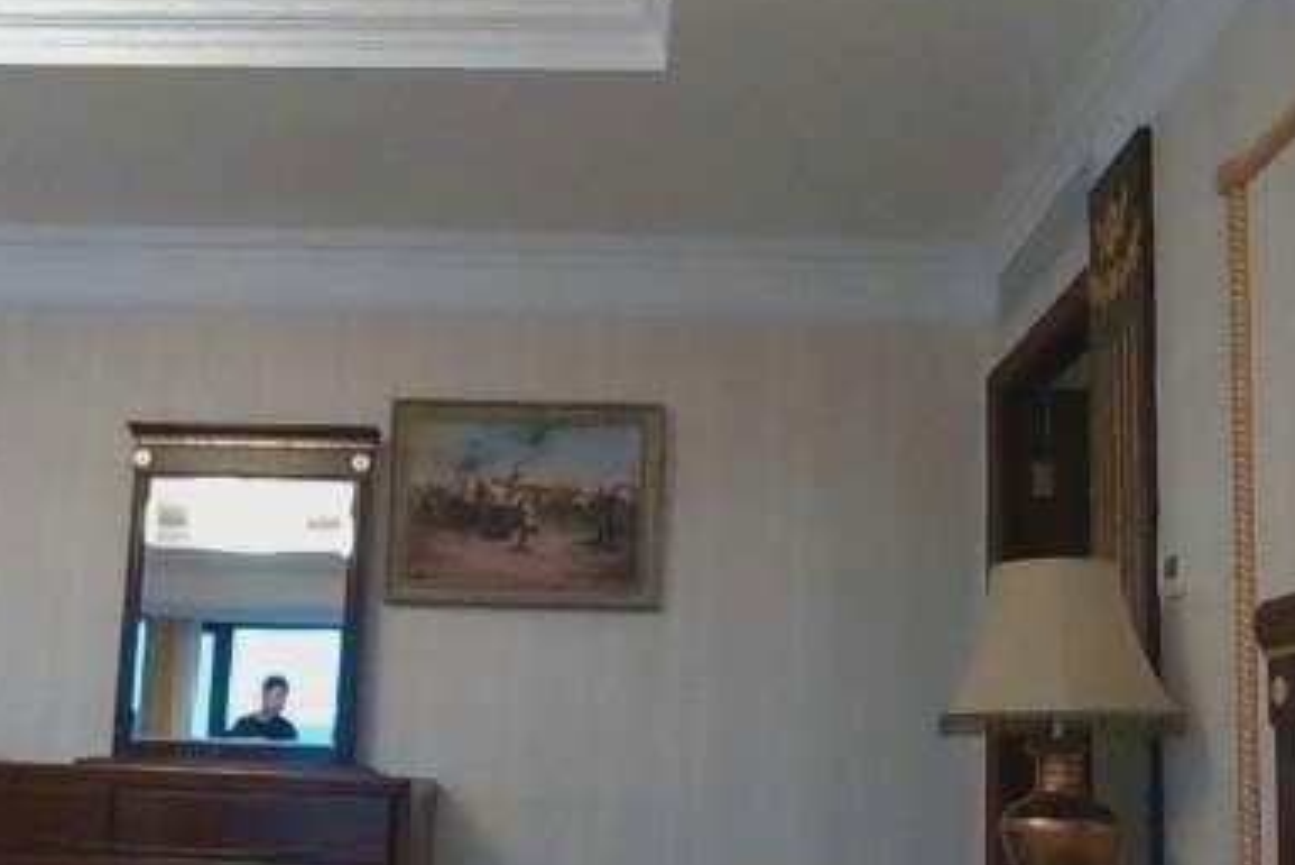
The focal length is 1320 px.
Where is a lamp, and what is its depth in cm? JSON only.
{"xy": [1061, 658], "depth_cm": 228.8}
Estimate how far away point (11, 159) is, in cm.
348.3
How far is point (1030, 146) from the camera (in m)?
3.22
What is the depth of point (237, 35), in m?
2.95
